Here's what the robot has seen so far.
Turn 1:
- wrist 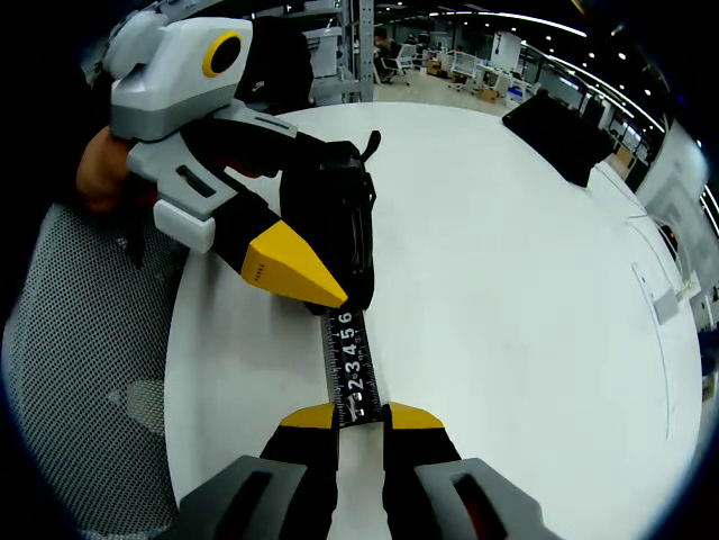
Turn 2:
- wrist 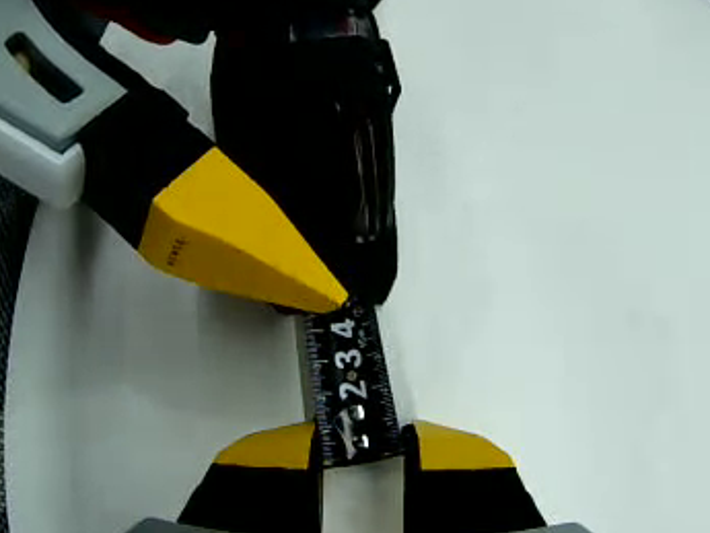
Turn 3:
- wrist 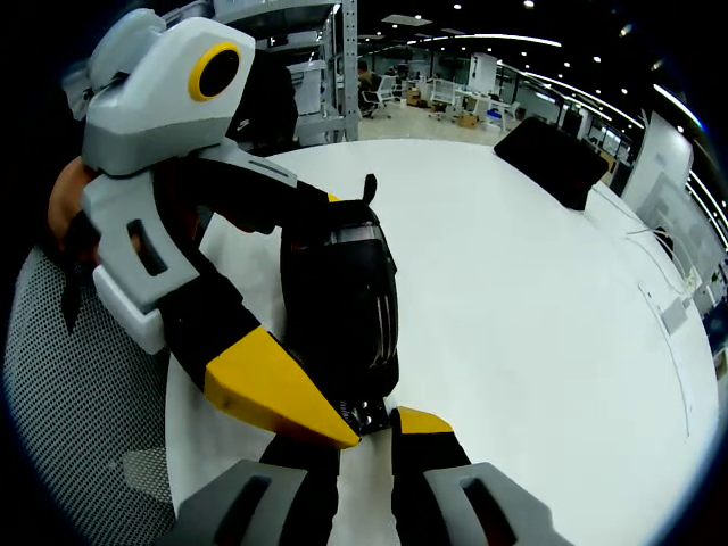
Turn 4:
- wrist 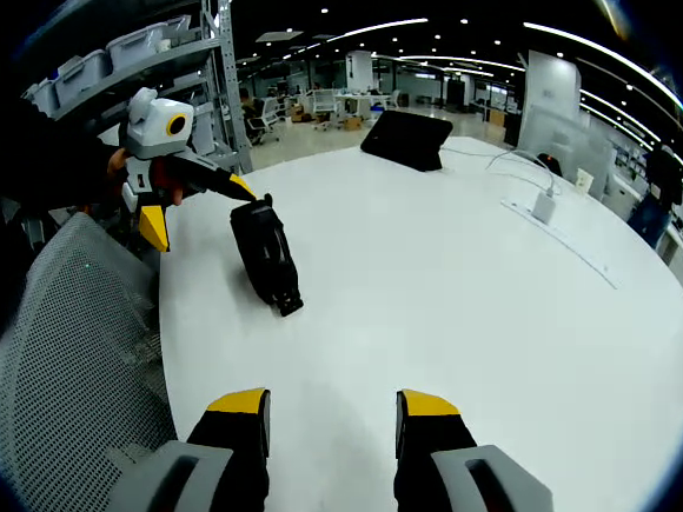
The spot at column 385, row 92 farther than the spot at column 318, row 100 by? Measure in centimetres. 123.1 cm
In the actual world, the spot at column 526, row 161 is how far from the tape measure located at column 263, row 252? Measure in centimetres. 101.4 cm
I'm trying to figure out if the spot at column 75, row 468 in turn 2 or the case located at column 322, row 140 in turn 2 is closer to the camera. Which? the case located at column 322, row 140 in turn 2
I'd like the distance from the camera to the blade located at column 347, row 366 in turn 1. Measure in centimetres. 11.8 cm
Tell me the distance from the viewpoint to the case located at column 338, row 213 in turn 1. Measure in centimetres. 10.9 cm
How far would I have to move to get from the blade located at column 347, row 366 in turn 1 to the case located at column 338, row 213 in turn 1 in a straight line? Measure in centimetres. 7.7 cm
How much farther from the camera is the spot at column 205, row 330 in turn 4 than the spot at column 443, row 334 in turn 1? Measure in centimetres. 7.3 cm
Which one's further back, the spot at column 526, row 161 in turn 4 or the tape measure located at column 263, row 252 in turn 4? the spot at column 526, row 161 in turn 4
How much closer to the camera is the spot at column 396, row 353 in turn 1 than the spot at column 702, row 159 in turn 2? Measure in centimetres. 3.3 cm
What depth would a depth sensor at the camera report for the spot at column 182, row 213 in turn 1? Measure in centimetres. 7.5 cm
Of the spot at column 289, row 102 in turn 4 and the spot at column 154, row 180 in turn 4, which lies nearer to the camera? the spot at column 154, row 180 in turn 4
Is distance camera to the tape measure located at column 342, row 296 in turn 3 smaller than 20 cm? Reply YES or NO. YES
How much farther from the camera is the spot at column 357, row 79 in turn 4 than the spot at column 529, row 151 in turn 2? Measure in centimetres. 412.8 cm
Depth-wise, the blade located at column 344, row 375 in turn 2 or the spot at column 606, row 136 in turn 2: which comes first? the blade located at column 344, row 375 in turn 2
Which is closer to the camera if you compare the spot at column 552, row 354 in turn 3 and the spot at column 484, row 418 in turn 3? the spot at column 484, row 418 in turn 3
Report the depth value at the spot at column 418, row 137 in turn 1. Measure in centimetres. 28.2 cm
